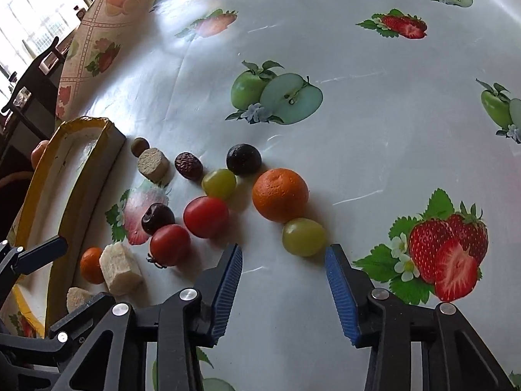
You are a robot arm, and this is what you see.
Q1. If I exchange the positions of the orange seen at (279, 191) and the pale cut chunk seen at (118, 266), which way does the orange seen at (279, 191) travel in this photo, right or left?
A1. left

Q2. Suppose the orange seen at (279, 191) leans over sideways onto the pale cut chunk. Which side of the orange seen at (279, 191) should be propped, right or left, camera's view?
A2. left

